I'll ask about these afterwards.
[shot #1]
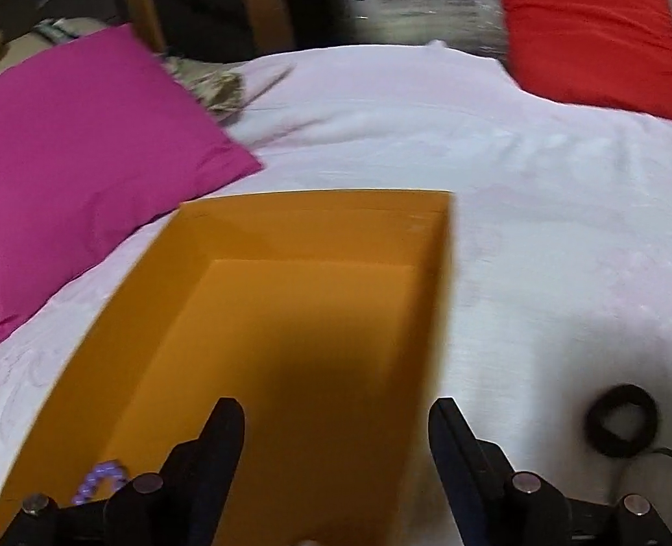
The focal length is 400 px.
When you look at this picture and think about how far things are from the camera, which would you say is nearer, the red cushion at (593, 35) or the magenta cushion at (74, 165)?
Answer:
the magenta cushion
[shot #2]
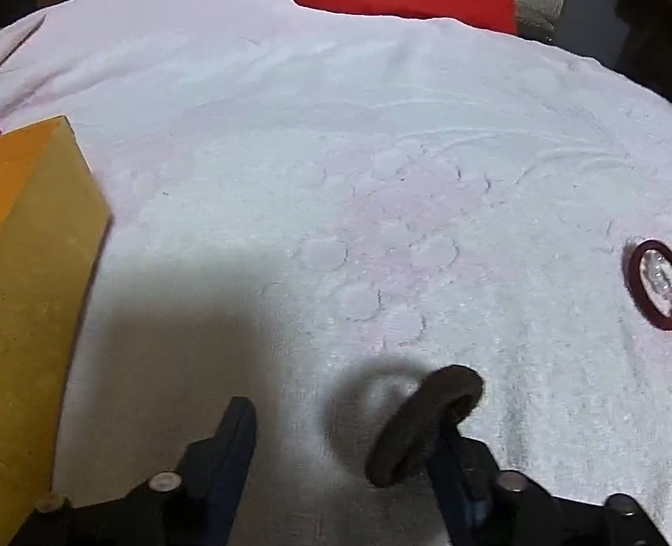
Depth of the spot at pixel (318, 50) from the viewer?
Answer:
about 34.8 centimetres
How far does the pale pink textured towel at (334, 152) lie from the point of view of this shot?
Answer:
about 22.0 centimetres
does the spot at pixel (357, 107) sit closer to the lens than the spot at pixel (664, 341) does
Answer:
no
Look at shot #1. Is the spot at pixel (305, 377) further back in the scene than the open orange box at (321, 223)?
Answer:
no
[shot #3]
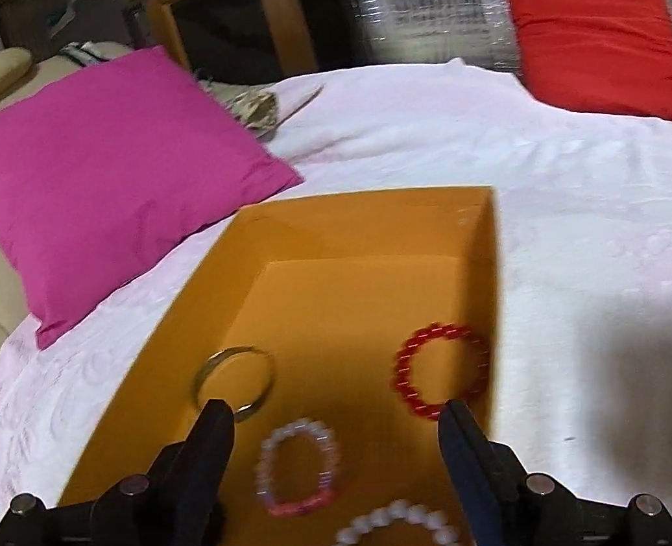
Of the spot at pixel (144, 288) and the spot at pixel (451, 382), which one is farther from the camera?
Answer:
the spot at pixel (144, 288)
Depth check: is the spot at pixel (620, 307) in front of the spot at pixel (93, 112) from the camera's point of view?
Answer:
yes
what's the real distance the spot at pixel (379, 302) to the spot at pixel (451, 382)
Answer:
about 8.5 centimetres
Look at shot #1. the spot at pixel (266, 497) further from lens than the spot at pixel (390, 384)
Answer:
no
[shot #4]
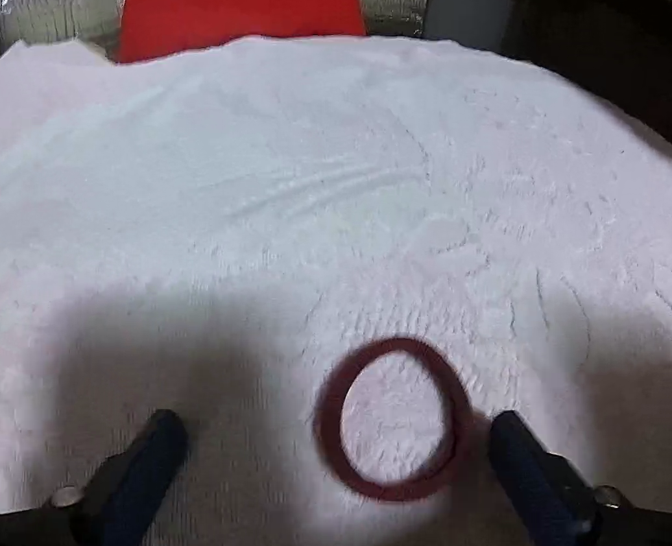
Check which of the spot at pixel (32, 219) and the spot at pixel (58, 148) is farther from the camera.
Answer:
the spot at pixel (58, 148)
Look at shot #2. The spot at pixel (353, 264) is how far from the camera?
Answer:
about 17.0 centimetres
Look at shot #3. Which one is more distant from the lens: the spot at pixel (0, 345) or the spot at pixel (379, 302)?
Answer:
the spot at pixel (0, 345)
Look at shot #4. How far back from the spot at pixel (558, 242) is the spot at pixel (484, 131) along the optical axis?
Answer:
about 7.6 centimetres
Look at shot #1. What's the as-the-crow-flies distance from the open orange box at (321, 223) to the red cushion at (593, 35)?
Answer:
about 71.0 centimetres
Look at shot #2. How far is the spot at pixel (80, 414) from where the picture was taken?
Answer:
about 12.3 centimetres
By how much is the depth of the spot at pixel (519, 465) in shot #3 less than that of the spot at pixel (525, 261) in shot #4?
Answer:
9.4 centimetres
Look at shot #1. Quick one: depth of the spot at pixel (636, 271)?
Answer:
about 23.1 centimetres
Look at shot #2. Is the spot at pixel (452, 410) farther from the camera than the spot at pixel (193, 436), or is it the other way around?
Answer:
the spot at pixel (193, 436)
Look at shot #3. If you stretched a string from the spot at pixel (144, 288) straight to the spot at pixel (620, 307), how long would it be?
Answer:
about 44.3 centimetres
